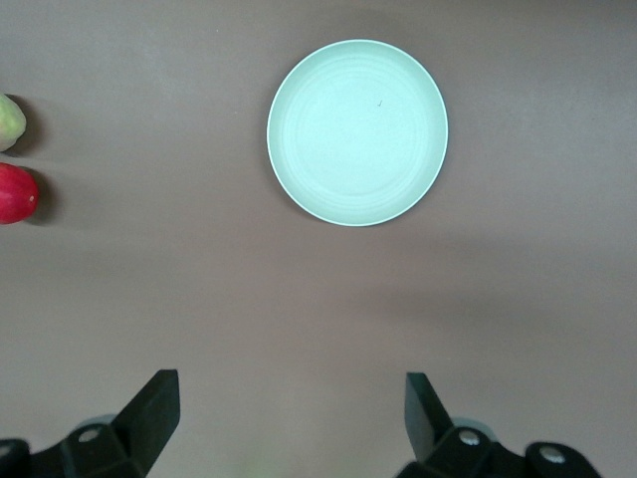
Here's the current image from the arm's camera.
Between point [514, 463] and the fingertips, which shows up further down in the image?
Point [514, 463].
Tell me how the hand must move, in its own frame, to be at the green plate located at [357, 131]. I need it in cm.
6.2 centimeters right / 16.0 centimeters up / 35.4 centimeters forward.
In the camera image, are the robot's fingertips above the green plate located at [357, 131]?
No.
